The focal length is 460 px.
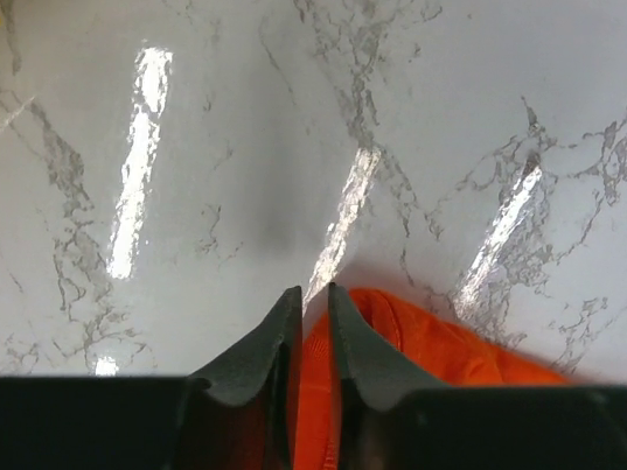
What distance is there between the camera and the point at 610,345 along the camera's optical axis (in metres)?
0.21

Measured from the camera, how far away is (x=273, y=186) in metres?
0.15

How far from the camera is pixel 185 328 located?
0.17 metres

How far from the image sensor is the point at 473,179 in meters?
0.16

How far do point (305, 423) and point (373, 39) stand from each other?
0.495ft

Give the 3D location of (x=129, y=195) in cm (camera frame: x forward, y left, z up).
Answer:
(14.9, 6.0, 1.3)

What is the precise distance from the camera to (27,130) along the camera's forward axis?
0.14 meters

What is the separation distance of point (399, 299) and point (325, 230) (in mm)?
42

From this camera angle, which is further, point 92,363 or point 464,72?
point 92,363

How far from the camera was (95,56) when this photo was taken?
0.427 ft

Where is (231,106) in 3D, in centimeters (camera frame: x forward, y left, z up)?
(14.1, 2.5, 3.9)

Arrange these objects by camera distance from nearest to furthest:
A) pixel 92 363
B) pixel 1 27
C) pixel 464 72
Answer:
pixel 1 27, pixel 464 72, pixel 92 363

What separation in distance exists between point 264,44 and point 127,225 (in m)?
0.07

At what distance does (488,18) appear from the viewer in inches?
5.45

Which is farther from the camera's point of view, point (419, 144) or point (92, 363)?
point (92, 363)

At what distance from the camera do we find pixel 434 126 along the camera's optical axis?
0.15 m

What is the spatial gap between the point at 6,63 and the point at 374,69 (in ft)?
0.35

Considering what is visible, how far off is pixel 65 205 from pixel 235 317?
70mm

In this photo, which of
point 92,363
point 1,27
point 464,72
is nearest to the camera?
point 1,27

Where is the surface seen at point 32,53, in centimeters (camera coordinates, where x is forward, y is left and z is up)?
(12.8, 7.9, 5.1)

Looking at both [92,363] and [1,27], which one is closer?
[1,27]

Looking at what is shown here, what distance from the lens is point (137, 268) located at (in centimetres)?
16.0

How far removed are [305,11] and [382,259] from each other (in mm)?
88
